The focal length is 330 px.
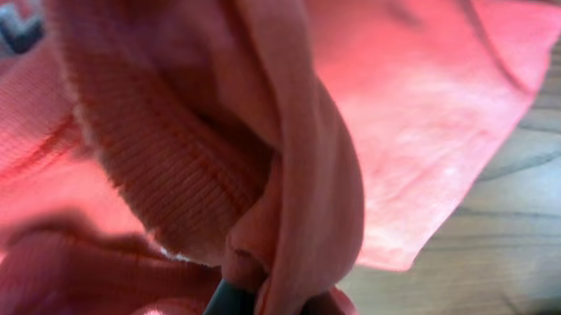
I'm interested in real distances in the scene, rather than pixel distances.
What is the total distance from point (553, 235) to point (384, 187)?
0.586 feet

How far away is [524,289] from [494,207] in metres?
0.123

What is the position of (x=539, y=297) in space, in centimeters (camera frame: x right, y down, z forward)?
(23.3, 12.6, 29.7)

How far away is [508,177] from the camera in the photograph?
0.208 metres

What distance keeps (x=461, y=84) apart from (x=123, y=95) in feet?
0.429

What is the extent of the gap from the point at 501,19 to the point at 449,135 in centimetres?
5.0

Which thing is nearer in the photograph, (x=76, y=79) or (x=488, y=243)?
(x=76, y=79)

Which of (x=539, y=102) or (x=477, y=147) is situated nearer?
(x=477, y=147)

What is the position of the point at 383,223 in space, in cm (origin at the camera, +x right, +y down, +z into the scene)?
(5.8, 3.7, 18.3)

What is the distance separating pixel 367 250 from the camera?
0.653 feet

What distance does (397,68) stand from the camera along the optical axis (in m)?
0.127

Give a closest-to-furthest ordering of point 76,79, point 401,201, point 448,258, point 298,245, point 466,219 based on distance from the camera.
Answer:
point 298,245
point 76,79
point 401,201
point 466,219
point 448,258

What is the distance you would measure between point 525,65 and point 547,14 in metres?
0.020

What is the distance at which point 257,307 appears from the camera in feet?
0.220

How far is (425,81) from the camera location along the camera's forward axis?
13.0 cm

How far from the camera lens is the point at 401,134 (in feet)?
0.480

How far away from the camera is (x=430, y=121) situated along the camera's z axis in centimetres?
14.3

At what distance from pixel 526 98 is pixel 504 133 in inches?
0.68

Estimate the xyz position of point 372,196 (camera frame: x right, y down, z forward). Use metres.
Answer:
(0.048, 0.020, 0.171)

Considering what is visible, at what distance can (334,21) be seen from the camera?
0.386ft

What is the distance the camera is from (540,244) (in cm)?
25.3

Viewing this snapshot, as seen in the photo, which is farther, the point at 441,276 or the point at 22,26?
the point at 441,276

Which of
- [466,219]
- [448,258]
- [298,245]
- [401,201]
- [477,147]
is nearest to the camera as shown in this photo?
[298,245]
